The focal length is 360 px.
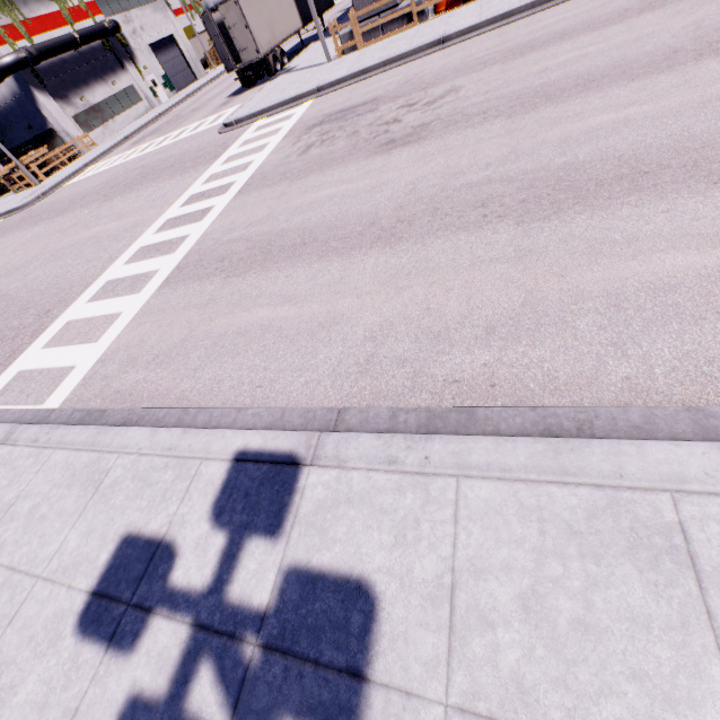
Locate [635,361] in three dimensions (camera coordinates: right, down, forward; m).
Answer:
(2.32, 0.01, 3.04)

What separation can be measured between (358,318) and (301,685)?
11.6ft

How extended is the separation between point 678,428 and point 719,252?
212cm

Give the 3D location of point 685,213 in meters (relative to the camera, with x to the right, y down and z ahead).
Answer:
(3.52, -1.58, 3.91)

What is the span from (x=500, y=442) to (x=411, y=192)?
5.17 metres

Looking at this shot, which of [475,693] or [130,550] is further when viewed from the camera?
[130,550]

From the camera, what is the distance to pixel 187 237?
29.2 ft

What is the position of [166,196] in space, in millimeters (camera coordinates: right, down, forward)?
(-6621, -5581, 12350)

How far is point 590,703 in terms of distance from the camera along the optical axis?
175cm

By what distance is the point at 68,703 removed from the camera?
256 centimetres

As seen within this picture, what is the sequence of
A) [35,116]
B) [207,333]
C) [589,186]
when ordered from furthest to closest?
[35,116], [207,333], [589,186]

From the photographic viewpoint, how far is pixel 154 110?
3655 cm

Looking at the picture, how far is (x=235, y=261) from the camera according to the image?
7.07m

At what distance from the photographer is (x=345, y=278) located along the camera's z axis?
17.6 feet

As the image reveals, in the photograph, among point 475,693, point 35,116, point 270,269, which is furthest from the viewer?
point 35,116

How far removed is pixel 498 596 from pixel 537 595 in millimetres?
217

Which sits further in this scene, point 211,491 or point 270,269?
point 270,269

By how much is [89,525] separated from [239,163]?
38.4ft

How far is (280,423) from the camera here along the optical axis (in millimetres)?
3850

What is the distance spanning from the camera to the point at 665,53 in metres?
6.53

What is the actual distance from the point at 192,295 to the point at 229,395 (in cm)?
314

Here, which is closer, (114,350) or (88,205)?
(114,350)

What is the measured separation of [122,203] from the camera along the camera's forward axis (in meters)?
14.1
